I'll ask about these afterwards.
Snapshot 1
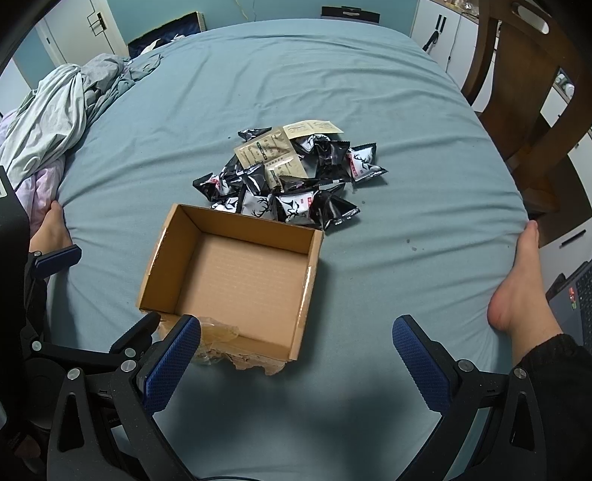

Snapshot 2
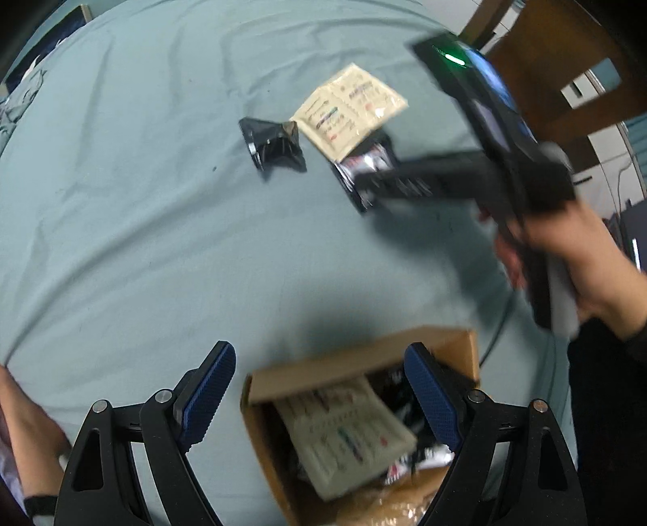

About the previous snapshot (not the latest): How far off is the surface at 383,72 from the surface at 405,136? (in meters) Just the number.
0.260
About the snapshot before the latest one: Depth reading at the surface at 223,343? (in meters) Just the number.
0.189
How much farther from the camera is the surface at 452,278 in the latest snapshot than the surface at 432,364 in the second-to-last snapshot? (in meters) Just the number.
0.173
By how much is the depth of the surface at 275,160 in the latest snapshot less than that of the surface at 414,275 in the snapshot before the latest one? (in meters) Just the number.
0.068
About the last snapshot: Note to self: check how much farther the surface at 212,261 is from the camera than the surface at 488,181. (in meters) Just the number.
0.104
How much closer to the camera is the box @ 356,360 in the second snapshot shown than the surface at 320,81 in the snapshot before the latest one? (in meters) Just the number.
0.260
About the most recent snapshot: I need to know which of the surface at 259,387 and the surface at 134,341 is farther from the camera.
surface at 134,341
